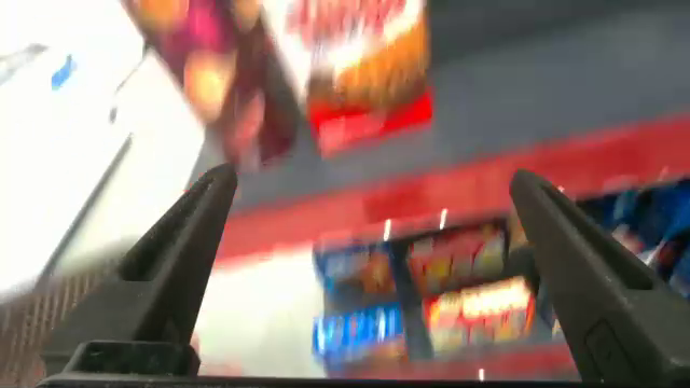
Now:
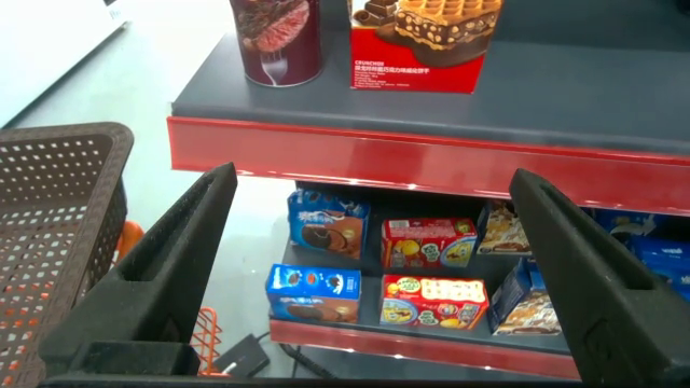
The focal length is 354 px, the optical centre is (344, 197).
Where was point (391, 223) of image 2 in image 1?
[416, 245]
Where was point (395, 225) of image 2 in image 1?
[419, 247]
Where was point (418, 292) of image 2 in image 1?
[461, 312]
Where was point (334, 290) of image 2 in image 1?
[379, 331]
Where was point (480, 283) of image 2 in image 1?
[520, 286]
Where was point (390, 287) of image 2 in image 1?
[432, 313]
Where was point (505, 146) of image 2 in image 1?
[474, 165]
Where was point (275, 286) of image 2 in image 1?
[321, 344]
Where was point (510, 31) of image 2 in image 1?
[455, 51]
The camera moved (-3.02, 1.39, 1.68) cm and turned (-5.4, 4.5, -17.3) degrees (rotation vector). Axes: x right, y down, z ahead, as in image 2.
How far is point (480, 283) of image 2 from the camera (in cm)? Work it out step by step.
Match in image 1: (520, 286)
Lens distortion: small
Corrected for the turn = (520, 286) rotated by (5.4, -4.5, 17.3) degrees = (456, 291)
Parallax in x = 456 - 480 = -24 px
Pixels from centre = 456 - 344 = 112 px
Depth = (focal length · move right - pixels from centre · move ahead) / parallax = (354 · (-3.02) - 112 · 1.68) / (-24) = (-1069.08 - 188.16) / (-24) = -1257.24 / (-24) = 52.4 cm
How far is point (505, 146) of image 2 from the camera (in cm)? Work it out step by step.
Match in image 1: (474, 165)
Lens distortion: small
Corrected for the turn = (474, 165) rotated by (5.4, -4.5, 17.3) degrees = (453, 168)
Parallax in x = 453 - 505 = -52 px
Pixels from centre = 453 - 344 = 109 px
Depth = (focal length · move right - pixels from centre · move ahead) / parallax = (354 · (-3.02) - 109 · 1.68) / (-52) = (-1069.08 - 183.12) / (-52) = -1252.2 / (-52) = 24.1 cm
